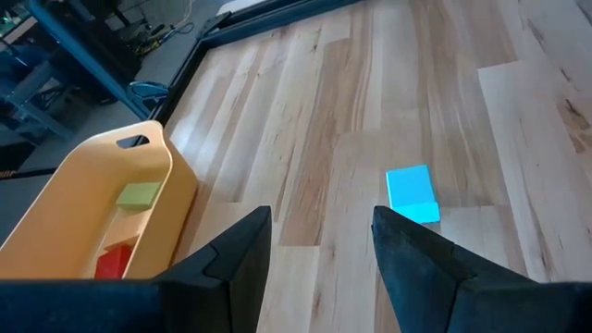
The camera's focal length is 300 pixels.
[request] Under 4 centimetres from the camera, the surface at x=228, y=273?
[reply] No.
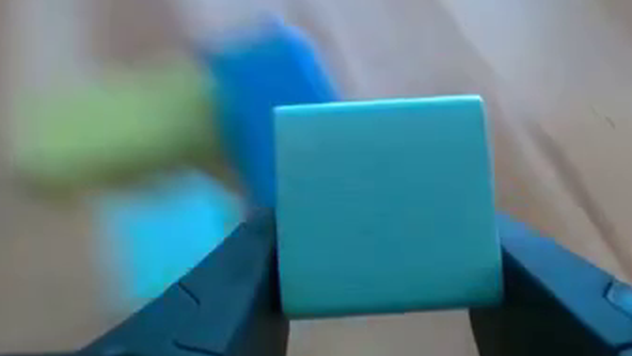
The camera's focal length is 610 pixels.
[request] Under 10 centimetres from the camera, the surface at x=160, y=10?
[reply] No.
